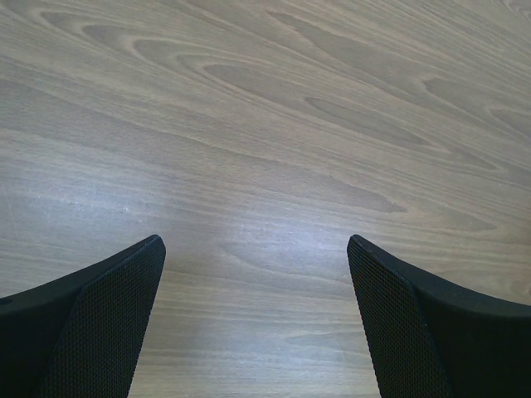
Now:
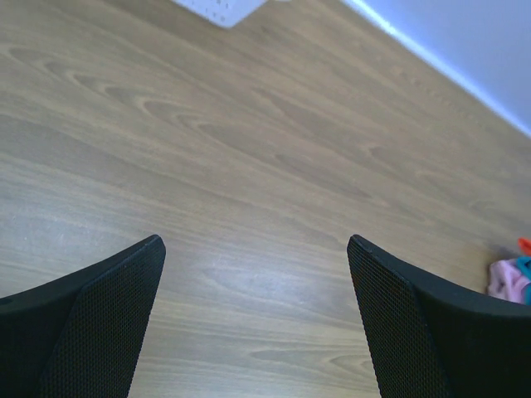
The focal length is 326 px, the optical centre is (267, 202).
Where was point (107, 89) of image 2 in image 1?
[85, 29]
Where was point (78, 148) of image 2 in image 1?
[56, 106]
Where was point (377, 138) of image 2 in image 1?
[434, 67]
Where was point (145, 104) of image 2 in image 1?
[135, 44]
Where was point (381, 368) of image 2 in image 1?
on the gripper
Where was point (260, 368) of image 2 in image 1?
[297, 355]
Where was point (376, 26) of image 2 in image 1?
out of view
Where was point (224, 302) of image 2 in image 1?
[250, 281]
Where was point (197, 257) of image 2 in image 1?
[213, 230]
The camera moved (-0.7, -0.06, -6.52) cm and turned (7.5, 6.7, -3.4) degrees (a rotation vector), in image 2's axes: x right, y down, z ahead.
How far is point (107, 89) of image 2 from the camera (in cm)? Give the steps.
In image 1: (85, 29)
Lens distortion: small
With the camera's turn undone = (85, 29) rotated by (-7.5, -6.7, 3.4) degrees = (55, 59)
Parallax in x = 55 − 107 = -52 px
Pixels from centre = 55 − 267 = -212 px
Depth = (focal length × move right − pixels from centre × move ahead) ÷ parallax = (326 × (-0.7) − (-212) × (-6.52)) ÷ (-52) = (-228.2 − 1382.24) ÷ (-52) = -1610.44 ÷ (-52) = 31.0 cm
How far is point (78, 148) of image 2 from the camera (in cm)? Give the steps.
In image 1: (56, 106)
Lens distortion: small
With the camera's turn undone = (56, 106) rotated by (-7.5, -6.7, 3.4) degrees = (11, 131)
Parallax in x = 11 − 78 = -67 px
Pixels from centre = 11 − 267 = -256 px
Depth = (focal length × move right − pixels from centre × move ahead) ÷ parallax = (326 × (-0.7) − (-256) × (-6.52)) ÷ (-67) = (-228.2 − 1669.12) ÷ (-67) = -1897.32 ÷ (-67) = 28.3 cm
